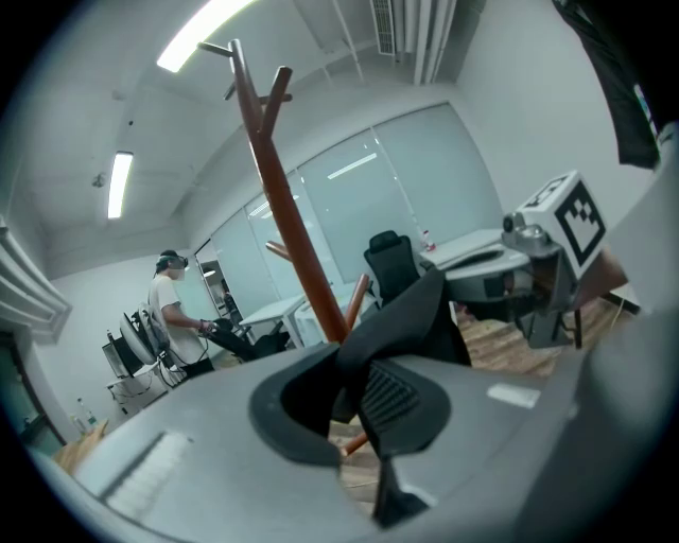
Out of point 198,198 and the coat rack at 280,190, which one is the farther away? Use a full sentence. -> Between point 198,198 and the coat rack at 280,190, the more distant from the lens is point 198,198.
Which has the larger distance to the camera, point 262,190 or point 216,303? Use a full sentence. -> Of point 262,190 and point 216,303, the one farther from the camera is point 216,303.
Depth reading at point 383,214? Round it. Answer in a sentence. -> The distance from the camera to point 383,214 comes out to 6 feet.
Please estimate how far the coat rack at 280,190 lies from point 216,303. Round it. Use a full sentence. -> A straight line from the coat rack at 280,190 to point 216,303 would be 14 feet long.
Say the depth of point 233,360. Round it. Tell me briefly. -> Along the camera's viewing axis, point 233,360 is 8 feet out.
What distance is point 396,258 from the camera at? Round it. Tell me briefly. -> The distance between the lens and point 396,258 is 5 feet.
